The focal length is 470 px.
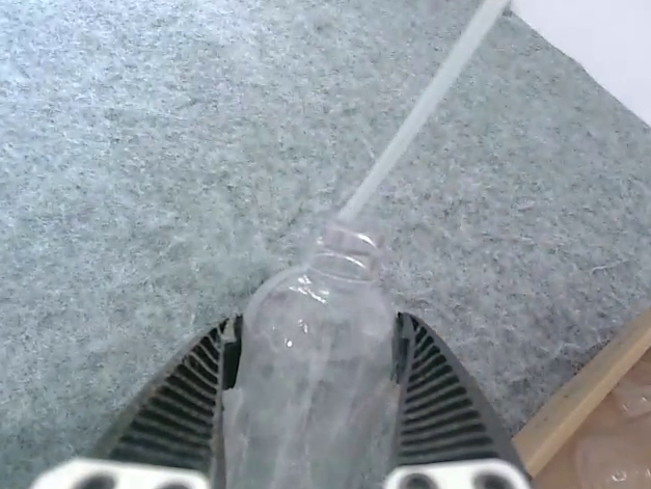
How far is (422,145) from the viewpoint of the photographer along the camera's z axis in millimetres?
306

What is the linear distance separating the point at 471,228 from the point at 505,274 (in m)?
0.033

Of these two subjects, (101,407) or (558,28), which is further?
(558,28)

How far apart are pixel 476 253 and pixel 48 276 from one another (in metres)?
0.223

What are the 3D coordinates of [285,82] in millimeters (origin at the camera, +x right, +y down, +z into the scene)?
(-27, -109, 317)

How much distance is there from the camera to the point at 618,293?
26.9cm

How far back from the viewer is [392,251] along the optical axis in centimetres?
26.1

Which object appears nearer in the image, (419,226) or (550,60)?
(419,226)

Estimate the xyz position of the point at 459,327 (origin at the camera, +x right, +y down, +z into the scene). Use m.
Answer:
(0.070, 0.043, 0.243)

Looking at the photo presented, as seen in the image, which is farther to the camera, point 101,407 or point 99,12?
point 99,12

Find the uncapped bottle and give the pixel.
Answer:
(307,408)

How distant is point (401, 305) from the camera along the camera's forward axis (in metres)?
0.244

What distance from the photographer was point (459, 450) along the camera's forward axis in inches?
3.28

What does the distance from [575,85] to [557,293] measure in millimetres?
200

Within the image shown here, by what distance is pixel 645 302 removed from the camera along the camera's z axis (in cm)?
26.9

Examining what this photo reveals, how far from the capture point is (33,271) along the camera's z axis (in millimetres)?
227

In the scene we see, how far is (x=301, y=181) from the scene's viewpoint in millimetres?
276
